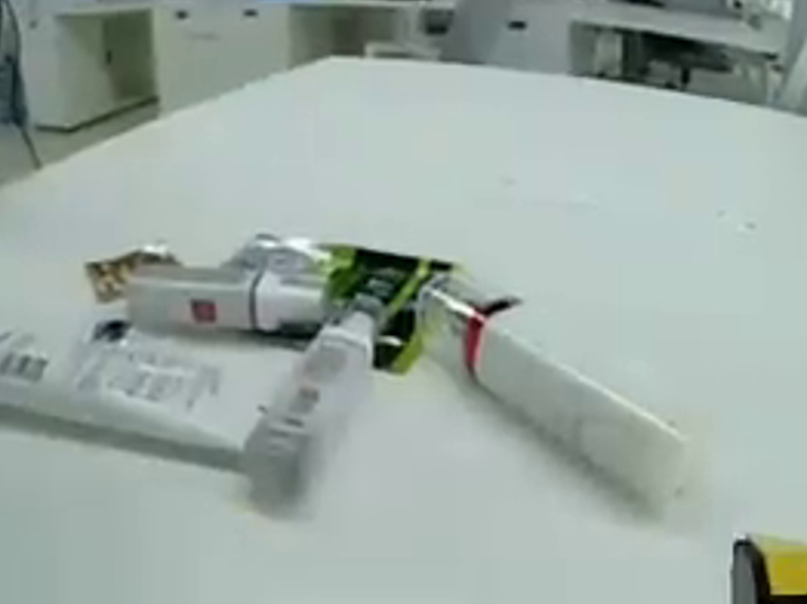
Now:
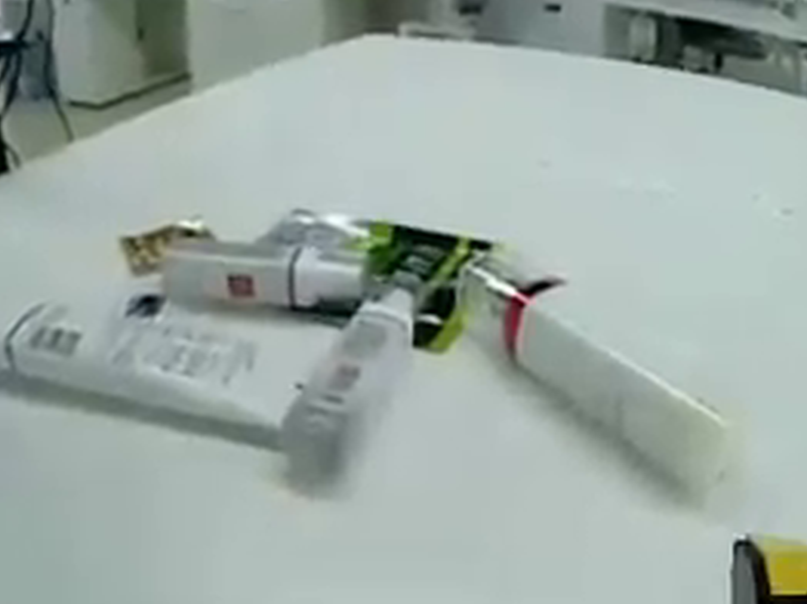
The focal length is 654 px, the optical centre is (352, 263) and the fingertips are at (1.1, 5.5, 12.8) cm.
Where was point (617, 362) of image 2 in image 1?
[575, 379]
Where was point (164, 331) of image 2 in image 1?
[129, 356]
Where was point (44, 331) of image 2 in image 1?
[12, 357]
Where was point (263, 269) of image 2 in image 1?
[225, 294]
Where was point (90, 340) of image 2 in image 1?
[57, 366]
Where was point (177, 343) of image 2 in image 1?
[141, 368]
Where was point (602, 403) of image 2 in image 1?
[561, 420]
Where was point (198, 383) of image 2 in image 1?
[162, 408]
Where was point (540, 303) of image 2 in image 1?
[497, 322]
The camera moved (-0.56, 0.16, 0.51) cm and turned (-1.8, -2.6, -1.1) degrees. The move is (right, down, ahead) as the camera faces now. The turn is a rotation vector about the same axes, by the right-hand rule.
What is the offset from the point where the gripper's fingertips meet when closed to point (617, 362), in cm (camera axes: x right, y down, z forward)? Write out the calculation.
In image 1: (575, 379)
Lens distortion: too large to triangulate
Depth ~ 26.6 cm
Right of the camera ~ 11.5 cm
Down from the camera ~ 4.3 cm
From the fingertips = (right, down, depth) - fingertips = (11.5, 4.3, 26.6) - (1.1, 5.5, 12.8) = (10.4, -1.2, 13.8) cm
Is that point where the fingertips would close? no
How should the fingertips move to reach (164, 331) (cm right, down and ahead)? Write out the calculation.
In image 1: (129, 356)
Lens distortion: small
With the camera's turn undone = (129, 356) rotated by (1.8, 2.6, 1.1) degrees = (161, 330)
Shift in x = 161 - 164 = -3 px, too small to triangulate
Depth ~ 31.6 cm
Right of the camera ~ -9.4 cm
Down from the camera ~ 3.4 cm
From the fingertips = (right, down, depth) - fingertips = (-9.4, 3.4, 31.6) - (1.1, 5.5, 12.8) = (-10.5, -2.1, 18.8) cm
Is that point where the fingertips would close? no
